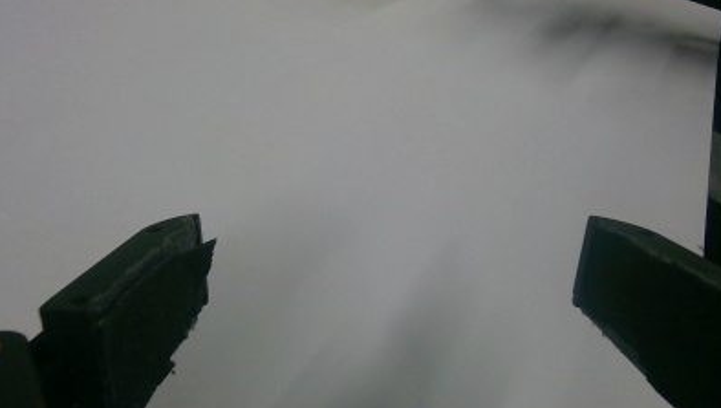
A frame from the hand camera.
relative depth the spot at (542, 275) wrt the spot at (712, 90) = -5.7 inches
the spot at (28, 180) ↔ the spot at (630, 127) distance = 14.1 inches
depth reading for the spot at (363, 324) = 6.2 inches
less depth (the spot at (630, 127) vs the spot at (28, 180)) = the spot at (28, 180)
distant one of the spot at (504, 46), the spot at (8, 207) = the spot at (504, 46)
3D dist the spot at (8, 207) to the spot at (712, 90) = 19.0 inches
